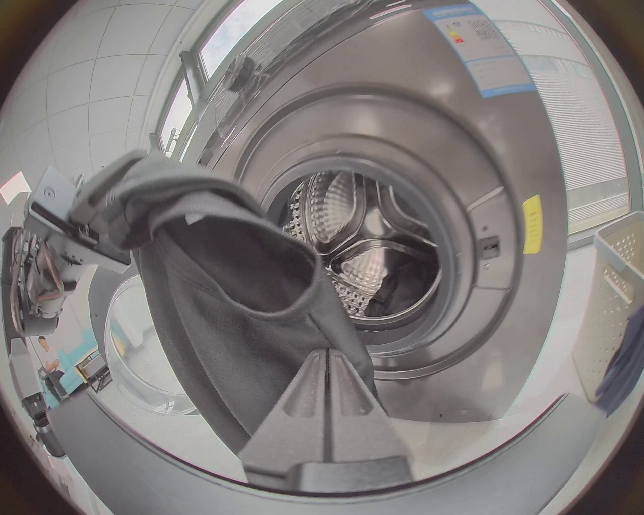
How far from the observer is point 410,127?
12.8cm

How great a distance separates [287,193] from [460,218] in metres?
0.22

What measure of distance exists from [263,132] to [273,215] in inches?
5.12

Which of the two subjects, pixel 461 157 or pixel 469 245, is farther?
pixel 469 245

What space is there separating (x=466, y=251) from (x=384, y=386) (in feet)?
1.01

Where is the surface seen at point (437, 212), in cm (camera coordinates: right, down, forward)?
(11.3, -4.3, 14.8)

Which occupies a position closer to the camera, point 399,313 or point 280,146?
point 280,146

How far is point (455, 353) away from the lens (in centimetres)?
19.4

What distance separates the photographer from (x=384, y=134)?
0.14 metres

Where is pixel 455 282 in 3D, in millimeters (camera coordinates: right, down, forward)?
(148, 28, 164)

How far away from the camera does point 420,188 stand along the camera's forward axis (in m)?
0.15

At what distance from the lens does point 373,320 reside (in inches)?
13.16

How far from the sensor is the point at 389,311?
0.35m

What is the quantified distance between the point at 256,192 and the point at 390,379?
0.41 meters

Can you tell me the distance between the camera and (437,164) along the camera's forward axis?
0.13m

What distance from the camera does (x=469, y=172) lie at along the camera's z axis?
11.9 centimetres

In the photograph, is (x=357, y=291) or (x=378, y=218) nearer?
(x=378, y=218)

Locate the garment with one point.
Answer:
(249,302)
